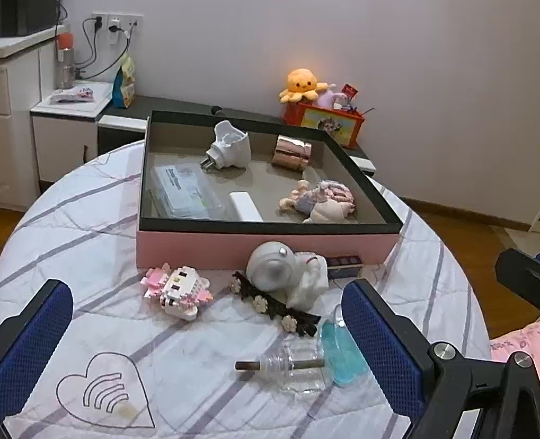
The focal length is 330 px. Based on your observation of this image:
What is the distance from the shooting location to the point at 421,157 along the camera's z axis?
1810 millimetres

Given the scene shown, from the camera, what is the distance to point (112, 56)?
120.5cm

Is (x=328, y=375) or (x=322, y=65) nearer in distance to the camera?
(x=328, y=375)

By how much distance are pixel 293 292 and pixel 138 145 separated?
1.033 ft

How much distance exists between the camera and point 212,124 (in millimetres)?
445

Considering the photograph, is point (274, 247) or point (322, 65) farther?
point (322, 65)

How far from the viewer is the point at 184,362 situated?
0.716 feet

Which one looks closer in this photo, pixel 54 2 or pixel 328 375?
pixel 328 375

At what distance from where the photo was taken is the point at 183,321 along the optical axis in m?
0.25

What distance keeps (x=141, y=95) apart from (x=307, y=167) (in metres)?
1.17

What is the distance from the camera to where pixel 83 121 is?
1.03 meters

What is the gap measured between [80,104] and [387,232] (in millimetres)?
1209

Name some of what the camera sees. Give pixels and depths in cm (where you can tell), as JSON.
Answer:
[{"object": "copper cylinder", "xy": [293, 153], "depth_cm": 45.8}, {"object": "clear bottle", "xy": [294, 369]}, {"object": "white plug", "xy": [227, 152], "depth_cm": 41.2}, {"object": "pink block toy", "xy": [178, 290], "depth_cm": 24.2}, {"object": "pink box", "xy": [193, 251], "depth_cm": 27.9}, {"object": "clear case", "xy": [186, 192]}]

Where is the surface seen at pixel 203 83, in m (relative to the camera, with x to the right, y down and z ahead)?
(-0.291, -0.620, 1.379)

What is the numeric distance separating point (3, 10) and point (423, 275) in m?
1.45

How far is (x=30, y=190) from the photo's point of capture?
3.626ft

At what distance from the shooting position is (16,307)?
194mm

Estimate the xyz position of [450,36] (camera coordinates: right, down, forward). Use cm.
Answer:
(103.5, -91.9, 137.1)
